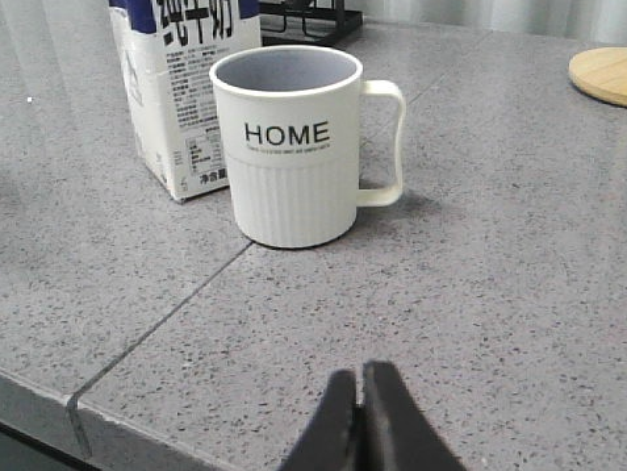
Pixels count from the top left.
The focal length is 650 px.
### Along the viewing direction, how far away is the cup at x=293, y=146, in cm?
34 cm

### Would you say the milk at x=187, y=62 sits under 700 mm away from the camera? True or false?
true

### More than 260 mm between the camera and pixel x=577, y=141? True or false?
true

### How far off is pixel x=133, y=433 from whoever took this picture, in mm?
276 mm

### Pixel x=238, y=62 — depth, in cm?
37 cm

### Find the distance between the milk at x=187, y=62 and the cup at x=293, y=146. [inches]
4 in

